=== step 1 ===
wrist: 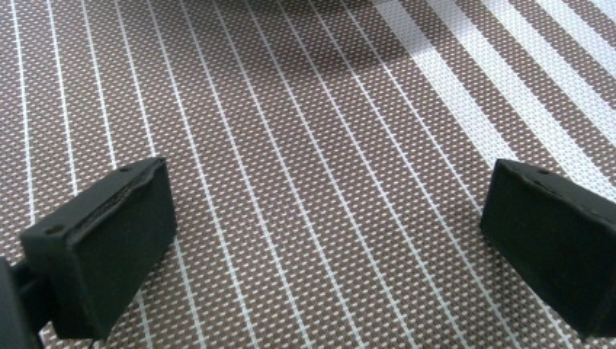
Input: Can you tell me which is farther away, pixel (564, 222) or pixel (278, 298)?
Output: Probably pixel (278, 298).
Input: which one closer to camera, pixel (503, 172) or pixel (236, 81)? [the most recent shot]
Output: Should be pixel (503, 172).
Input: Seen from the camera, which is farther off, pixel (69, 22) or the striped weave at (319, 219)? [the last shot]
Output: Pixel (69, 22), it's more distant.
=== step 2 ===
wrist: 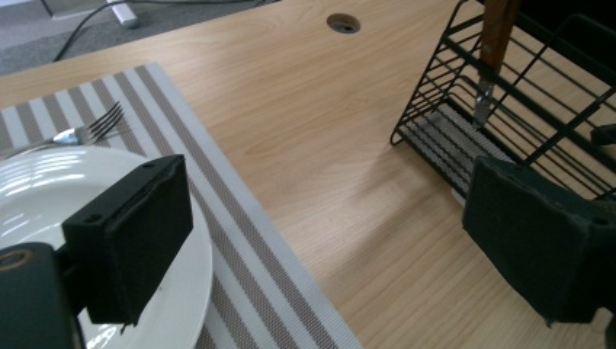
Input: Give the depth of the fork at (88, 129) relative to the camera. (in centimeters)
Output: About 29.3 cm from the camera.
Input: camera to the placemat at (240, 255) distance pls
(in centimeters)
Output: Somewhere near 25.0 cm.
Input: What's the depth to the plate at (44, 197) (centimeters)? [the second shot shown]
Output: It's 23.2 cm away.
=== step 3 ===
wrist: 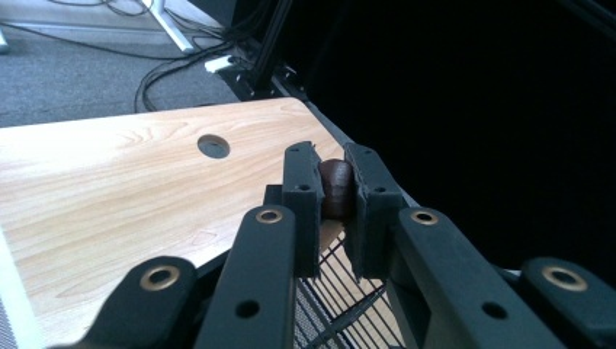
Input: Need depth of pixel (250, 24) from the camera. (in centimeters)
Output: Somewhere near 175.2 cm.
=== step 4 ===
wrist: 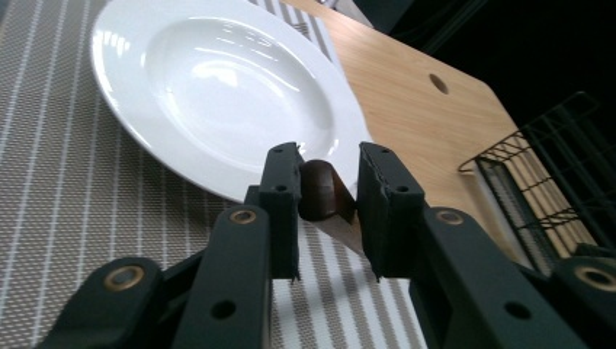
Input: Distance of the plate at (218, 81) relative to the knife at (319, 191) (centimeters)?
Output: Just about 19.3 cm.
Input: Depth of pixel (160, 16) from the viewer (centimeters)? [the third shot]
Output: 180.7 cm or so.
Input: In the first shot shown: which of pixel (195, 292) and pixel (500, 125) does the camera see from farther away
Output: That's pixel (500, 125).
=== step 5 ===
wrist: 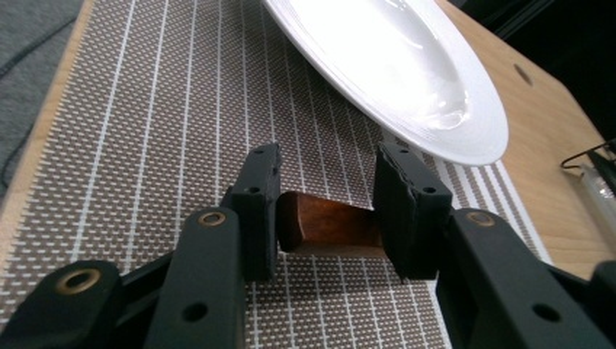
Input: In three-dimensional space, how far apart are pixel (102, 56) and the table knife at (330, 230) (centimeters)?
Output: ~10.5 cm
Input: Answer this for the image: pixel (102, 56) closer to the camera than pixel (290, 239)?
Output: no
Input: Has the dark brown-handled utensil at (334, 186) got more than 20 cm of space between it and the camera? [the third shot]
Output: no
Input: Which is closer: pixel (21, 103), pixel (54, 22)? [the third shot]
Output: It looks like pixel (21, 103) is nearer.
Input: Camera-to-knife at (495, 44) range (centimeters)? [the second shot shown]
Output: Estimated at 18.7 cm.
